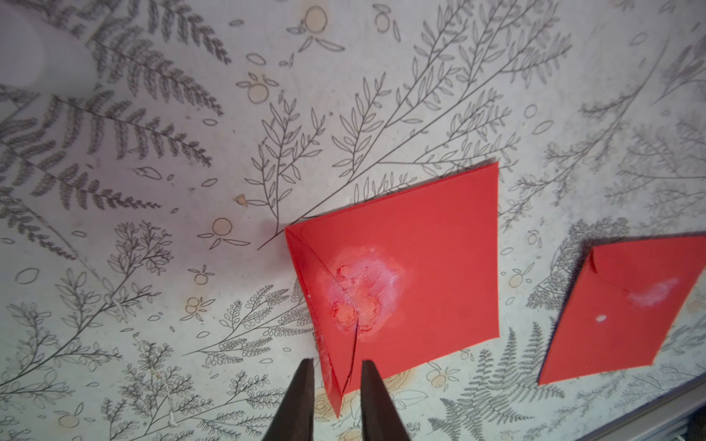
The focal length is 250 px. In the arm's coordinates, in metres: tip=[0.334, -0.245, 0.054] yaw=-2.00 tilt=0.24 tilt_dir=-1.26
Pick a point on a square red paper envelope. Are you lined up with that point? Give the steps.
Square red paper envelope: pixel (395, 261)
Going straight down, the gripper lands at: (332, 307)
Gap right in the image ≈ 0.034 m
Gap up in the image ≈ 0.022 m
Image right, in the arm's axes = (cos(yaw), sin(yaw)) = (cos(-2.00), sin(-2.00)) = (-0.416, -0.909)
Image up, in the arm's axes = (-sin(yaw), cos(yaw)) = (0.909, -0.416)
Move = gap right · image right + gap up · image up = 0.034 · (-0.416, -0.909) + 0.022 · (0.909, -0.416) = (0.006, -0.040) m
Target = tip + move = (0.334, -0.245) + (0.006, -0.040) = (0.340, -0.285) m
Distance to move = √(0.006² + (-0.040)²) = 0.040 m
Lined up (within 0.02 m)? 0.040 ≥ 0.02, so no
